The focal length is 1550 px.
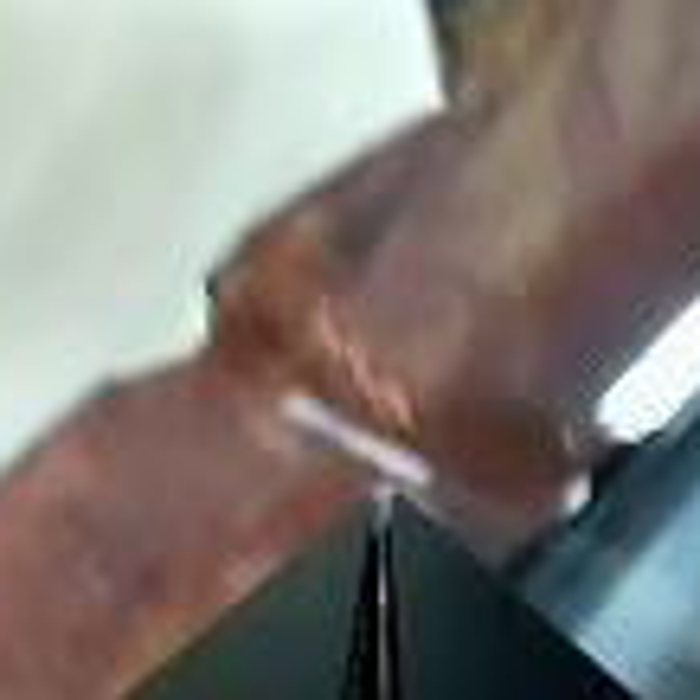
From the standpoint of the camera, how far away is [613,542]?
0.585m

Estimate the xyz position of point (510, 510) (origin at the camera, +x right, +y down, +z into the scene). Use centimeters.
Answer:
(5.8, 5.8, 55.7)

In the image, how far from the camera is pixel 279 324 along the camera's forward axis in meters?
0.473

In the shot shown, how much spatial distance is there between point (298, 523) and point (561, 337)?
15.0cm

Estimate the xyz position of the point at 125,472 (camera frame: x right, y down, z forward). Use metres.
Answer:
(-0.062, 0.034, 0.430)

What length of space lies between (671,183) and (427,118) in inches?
5.80

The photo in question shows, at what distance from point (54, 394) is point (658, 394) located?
293mm

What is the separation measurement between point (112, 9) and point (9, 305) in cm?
8.3

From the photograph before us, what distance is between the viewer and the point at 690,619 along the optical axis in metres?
0.616

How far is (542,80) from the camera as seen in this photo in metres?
0.563

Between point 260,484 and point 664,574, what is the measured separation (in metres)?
0.205

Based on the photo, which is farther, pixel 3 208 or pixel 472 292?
pixel 472 292

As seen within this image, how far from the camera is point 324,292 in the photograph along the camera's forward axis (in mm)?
488

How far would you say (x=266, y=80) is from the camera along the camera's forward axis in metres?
0.454

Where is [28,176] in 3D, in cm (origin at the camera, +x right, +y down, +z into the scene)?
(-8.2, -4.5, 39.7)

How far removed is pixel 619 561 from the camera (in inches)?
22.95

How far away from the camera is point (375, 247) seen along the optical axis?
1.657 ft

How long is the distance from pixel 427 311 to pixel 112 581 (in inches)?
6.00

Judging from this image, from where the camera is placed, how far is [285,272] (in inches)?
18.75

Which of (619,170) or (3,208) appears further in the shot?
(619,170)
